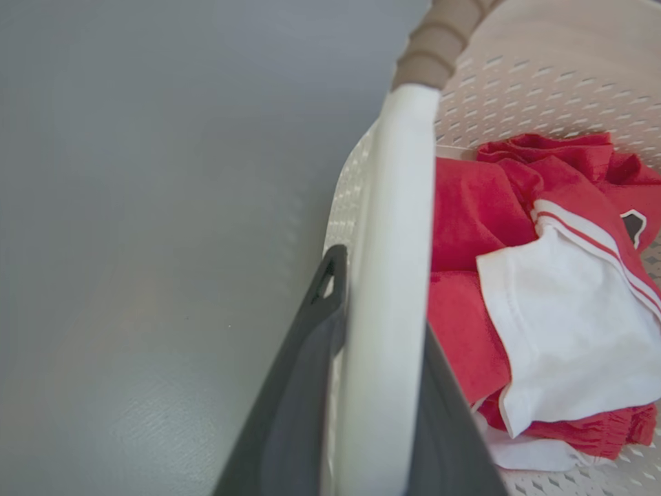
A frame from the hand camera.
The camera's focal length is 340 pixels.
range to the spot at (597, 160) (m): 0.165
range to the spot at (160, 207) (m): 0.192
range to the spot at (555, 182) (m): 0.161
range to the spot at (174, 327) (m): 0.192
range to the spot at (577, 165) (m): 0.167
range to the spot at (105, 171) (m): 0.187
